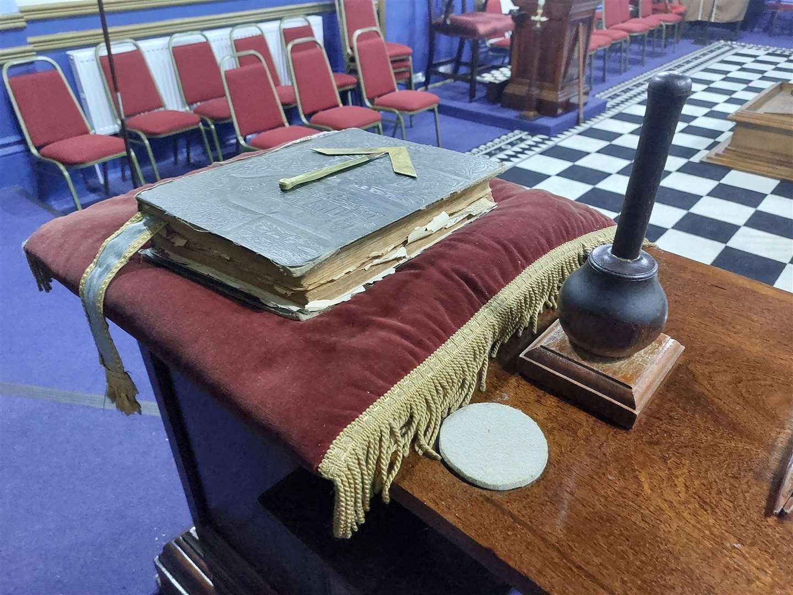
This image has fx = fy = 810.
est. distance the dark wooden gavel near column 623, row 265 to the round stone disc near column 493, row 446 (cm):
18.9
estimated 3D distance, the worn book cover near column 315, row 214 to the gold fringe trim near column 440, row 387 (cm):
20.0
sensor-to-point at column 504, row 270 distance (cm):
79.9
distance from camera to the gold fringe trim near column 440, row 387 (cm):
70.6
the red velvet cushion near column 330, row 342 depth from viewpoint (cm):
69.3
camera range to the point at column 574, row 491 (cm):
65.0
